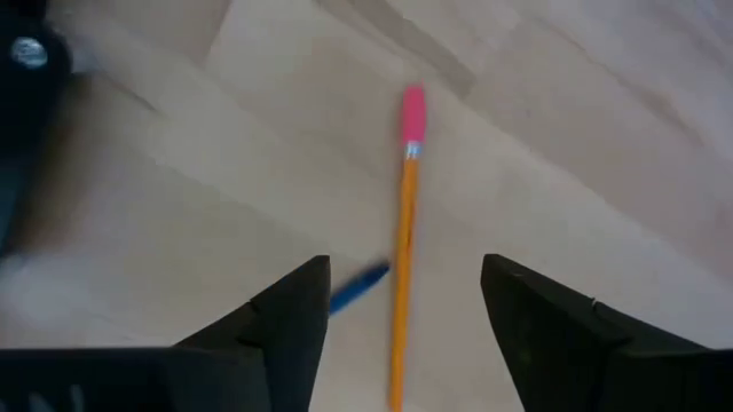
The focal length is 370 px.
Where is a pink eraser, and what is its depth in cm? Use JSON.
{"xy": [414, 98], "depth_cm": 16.7}
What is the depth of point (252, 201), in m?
0.181
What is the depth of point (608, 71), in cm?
17.2
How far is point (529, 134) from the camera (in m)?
0.180
